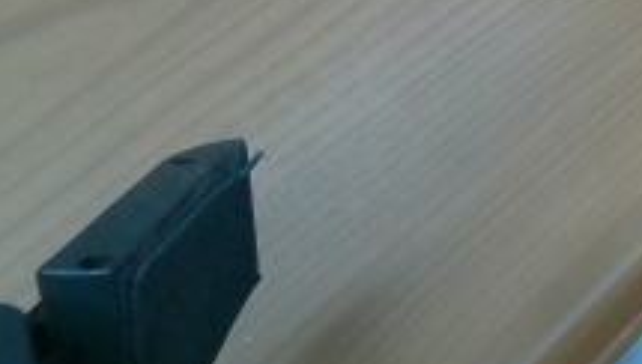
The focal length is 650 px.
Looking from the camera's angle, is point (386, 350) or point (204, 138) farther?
point (204, 138)

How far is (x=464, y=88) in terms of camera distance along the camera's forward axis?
13.7 centimetres

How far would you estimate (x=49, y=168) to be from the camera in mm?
143

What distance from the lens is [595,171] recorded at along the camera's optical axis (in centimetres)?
12.7

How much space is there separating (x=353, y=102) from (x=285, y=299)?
4.4 centimetres

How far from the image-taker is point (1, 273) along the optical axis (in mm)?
136

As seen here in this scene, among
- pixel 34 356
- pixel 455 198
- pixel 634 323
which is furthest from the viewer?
pixel 455 198

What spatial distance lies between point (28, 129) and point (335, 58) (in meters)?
0.066

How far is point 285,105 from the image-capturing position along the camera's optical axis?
0.464 feet

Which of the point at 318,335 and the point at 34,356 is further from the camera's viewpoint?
the point at 318,335

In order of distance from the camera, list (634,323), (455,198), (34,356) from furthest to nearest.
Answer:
1. (455,198)
2. (634,323)
3. (34,356)

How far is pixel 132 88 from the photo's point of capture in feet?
0.485

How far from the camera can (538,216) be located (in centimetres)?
12.5

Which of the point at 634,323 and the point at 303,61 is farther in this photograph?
the point at 303,61

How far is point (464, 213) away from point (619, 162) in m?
0.035

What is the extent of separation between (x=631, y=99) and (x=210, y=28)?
9.6cm

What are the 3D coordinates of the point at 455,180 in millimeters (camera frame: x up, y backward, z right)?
(0, -130, 28)

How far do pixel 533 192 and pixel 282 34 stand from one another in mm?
66

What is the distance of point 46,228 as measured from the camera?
0.138 metres

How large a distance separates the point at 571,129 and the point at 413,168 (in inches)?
1.38

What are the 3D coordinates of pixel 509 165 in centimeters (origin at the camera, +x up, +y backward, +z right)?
(0.3, -13.0, 3.9)

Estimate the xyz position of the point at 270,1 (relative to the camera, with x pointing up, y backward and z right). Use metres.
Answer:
(0.042, -0.152, -0.011)

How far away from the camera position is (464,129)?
0.439ft
